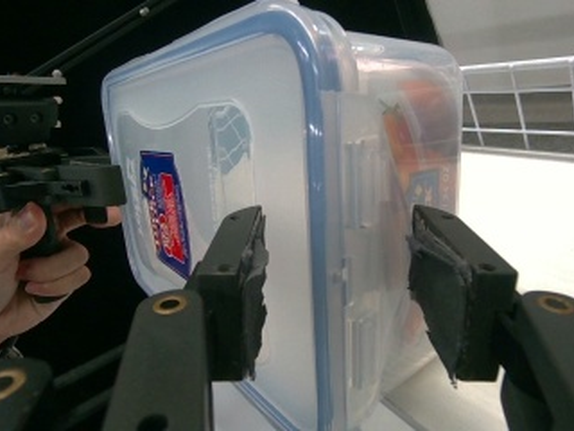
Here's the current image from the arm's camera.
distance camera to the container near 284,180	9.7 centimeters.
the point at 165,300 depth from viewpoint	6.9 centimeters.
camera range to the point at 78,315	111.4 centimeters.
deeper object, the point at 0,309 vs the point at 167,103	The point at 0,309.
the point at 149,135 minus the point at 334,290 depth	11.7 centimeters.
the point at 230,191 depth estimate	14.0 centimeters.
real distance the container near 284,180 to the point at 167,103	10.8 centimeters.
